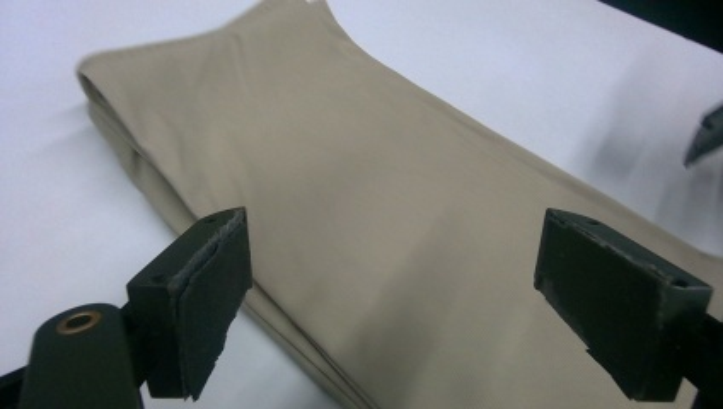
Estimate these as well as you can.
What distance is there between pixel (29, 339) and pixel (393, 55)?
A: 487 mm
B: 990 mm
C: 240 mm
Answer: C
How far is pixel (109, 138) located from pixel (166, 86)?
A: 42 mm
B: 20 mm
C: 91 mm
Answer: A
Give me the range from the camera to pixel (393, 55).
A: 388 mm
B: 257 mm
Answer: B
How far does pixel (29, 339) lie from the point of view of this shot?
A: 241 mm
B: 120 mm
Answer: B
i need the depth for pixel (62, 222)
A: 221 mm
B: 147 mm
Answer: B
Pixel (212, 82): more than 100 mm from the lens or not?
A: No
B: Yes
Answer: B
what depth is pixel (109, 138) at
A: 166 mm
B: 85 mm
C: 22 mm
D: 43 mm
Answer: A
